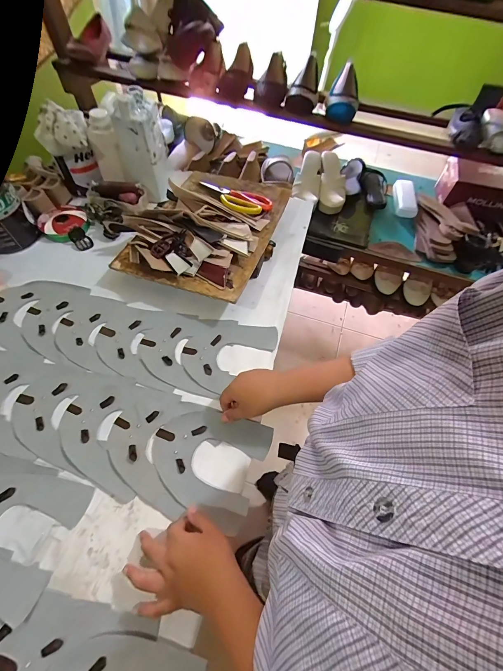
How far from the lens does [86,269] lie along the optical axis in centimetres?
61.0

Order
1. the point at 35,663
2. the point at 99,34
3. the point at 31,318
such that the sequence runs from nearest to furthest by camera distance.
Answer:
the point at 35,663 → the point at 31,318 → the point at 99,34

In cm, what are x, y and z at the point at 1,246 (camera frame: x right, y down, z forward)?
(-51.3, -18.2, 61.4)

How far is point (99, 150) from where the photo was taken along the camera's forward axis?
652mm

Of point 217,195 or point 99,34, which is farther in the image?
point 99,34

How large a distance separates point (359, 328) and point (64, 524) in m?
1.378

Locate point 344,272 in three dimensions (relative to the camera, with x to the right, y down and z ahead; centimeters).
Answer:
(33.4, -22.5, 108.1)

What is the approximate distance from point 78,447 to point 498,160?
1.060 metres

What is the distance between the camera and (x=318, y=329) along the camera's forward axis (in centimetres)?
148.7

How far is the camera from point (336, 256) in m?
0.952

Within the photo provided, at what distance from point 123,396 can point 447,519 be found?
46.0cm

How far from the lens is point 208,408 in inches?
18.99

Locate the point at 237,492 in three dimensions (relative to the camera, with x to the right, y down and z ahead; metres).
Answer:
(-0.020, 0.225, 0.431)

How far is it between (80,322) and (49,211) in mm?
318

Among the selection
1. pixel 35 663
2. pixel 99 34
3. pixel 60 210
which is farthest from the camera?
pixel 99 34

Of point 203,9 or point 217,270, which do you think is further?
point 203,9

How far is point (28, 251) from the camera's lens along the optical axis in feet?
2.076

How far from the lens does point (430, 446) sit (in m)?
0.168

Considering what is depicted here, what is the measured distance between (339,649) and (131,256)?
575mm

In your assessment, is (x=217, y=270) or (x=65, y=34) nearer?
(x=217, y=270)

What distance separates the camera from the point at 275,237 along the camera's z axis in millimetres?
682

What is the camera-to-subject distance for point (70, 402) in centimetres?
48.0

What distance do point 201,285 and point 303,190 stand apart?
0.565 meters
